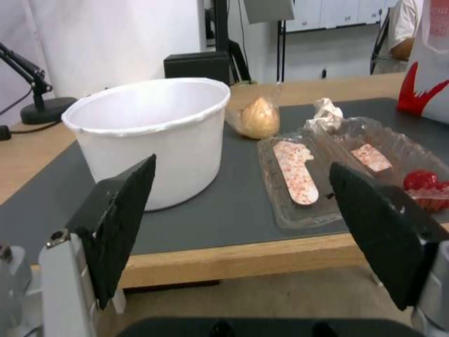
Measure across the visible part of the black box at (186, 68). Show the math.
True size ≈ 19.7 cm
Edges: (164, 68), (229, 68)
Size in the image = 229 − 164 = 65 px
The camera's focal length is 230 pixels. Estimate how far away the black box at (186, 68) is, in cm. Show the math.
Depth = focal length × true size / size in the image = 230 × 19.7 / 65 = 69.7 cm
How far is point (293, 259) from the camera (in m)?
0.24
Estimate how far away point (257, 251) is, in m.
0.24
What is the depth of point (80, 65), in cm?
80.1
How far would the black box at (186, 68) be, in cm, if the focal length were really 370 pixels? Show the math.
Depth = focal length × true size / size in the image = 370 × 19.7 / 65 = 112.1 cm
